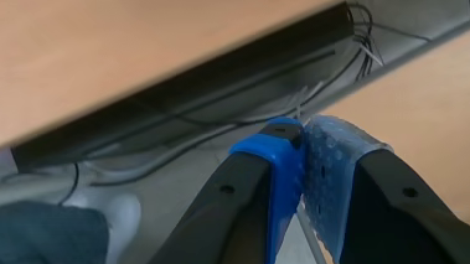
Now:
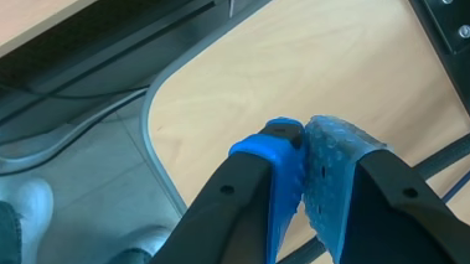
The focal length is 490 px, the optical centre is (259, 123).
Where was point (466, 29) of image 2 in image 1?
out of view
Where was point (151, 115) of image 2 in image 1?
hidden
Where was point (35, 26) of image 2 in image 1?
[200, 57]
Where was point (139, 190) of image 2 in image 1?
hidden
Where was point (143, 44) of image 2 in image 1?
[265, 81]
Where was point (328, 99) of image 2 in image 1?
[458, 154]
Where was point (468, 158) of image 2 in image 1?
out of view
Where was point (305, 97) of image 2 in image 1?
[437, 149]
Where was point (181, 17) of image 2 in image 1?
[305, 62]
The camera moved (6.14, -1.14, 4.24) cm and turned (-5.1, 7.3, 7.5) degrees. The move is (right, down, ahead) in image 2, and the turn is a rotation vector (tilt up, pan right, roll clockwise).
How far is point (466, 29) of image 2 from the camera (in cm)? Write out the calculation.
Match in image 1: out of view, so can't triangulate
Depth ≈ 37.5 cm
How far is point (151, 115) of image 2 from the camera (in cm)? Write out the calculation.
Match in image 1: hidden, so can't triangulate
Depth ≈ 38.7 cm
